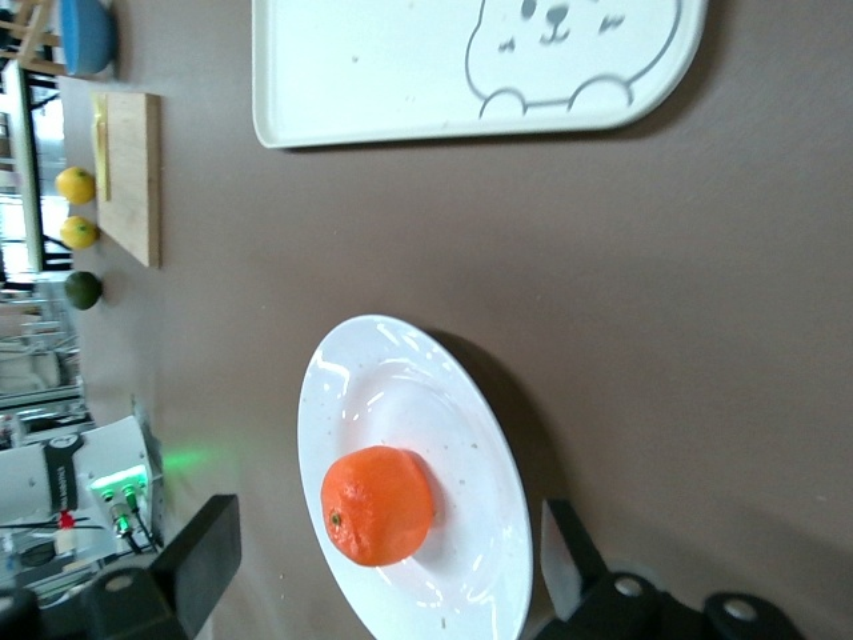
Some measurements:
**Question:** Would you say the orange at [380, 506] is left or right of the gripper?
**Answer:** left

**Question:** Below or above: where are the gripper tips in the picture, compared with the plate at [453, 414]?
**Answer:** below

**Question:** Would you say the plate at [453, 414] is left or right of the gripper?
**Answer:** right

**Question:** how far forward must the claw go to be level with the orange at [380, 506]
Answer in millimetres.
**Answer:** about 136 mm

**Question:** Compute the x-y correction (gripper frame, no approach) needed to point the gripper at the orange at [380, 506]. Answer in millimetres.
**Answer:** 17 mm to the left, 66 mm down

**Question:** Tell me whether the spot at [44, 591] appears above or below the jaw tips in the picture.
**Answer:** below

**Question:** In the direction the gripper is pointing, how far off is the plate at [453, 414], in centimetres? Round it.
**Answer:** about 15 cm

